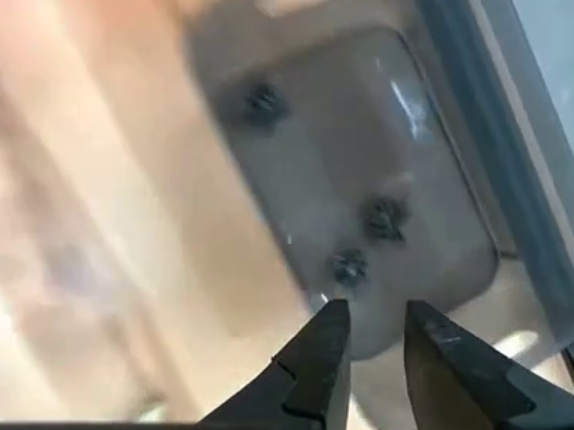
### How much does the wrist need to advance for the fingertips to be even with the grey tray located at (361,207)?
16.7 cm

